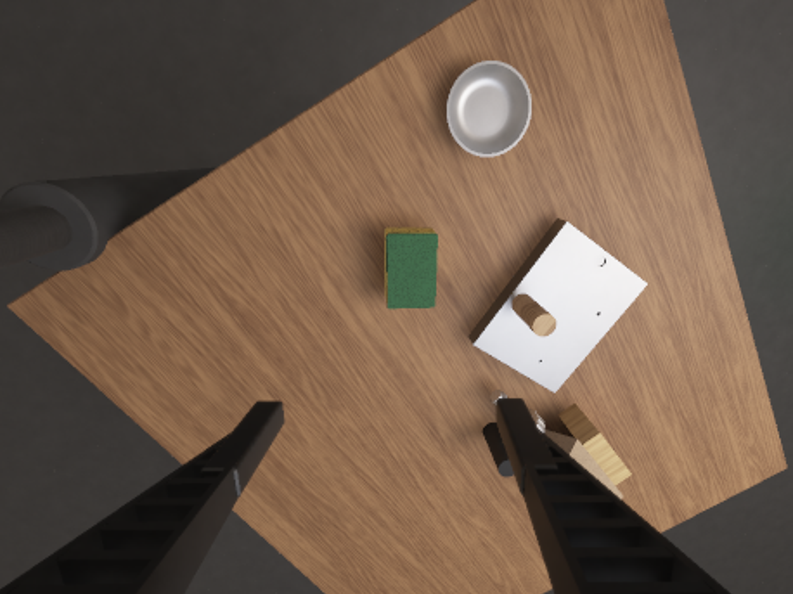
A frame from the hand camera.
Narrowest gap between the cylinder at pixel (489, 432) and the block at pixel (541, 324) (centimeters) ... 8.9
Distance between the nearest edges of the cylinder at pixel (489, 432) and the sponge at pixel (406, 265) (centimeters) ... 21.7
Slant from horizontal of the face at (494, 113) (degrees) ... 0
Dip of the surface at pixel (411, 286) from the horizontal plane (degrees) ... 0
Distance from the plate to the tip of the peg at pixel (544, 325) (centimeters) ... 6.6
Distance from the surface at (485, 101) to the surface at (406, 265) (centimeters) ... 19.4
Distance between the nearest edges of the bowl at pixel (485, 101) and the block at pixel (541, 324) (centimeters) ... 10.5
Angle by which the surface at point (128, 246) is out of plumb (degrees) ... 90
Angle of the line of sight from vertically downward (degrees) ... 20
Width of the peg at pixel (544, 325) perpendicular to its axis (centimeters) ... 2.7
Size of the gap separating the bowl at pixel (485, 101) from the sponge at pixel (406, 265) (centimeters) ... 9.1
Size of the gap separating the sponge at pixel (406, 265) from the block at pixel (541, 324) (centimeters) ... 7.5
